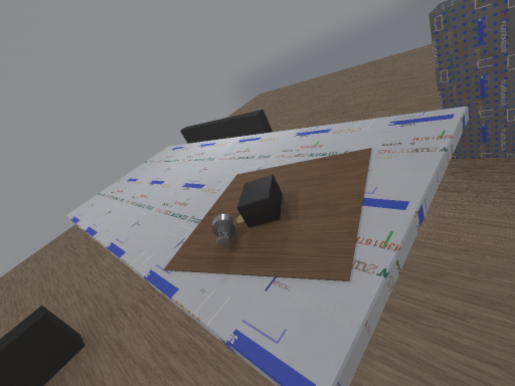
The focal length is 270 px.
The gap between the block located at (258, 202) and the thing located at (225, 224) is 0.017 m.
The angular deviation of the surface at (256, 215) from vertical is 0 degrees.
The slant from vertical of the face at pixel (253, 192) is 90 degrees.
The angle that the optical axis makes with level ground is 27 degrees.
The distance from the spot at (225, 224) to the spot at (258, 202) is 0.068 m.
